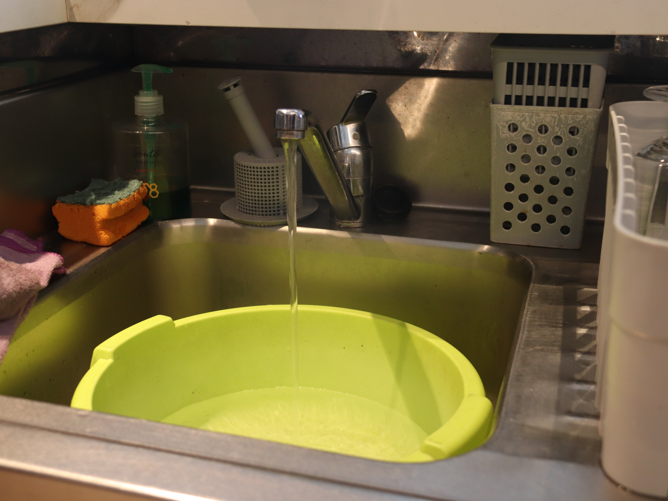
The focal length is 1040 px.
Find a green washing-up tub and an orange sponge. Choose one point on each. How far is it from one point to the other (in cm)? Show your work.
Green washing-up tub: at (330, 401), depth ≈ 110.0 cm
Orange sponge: at (102, 211), depth ≈ 111.5 cm
Offset in the image plane ≈ 31.7 cm
Depth offset = 111.5 - 110.0 = 1.5 cm
Distance = √(offset in the image plane² + depth offset²) = √(31.7² + 1.5²) = 31.7 cm
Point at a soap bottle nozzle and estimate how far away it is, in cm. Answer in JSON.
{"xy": [148, 93], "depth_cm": 116.7}
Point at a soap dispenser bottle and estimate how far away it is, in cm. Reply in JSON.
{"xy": [155, 152], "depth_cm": 119.8}
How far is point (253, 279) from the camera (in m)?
1.20
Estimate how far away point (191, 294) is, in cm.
122.1
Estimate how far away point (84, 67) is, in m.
1.22
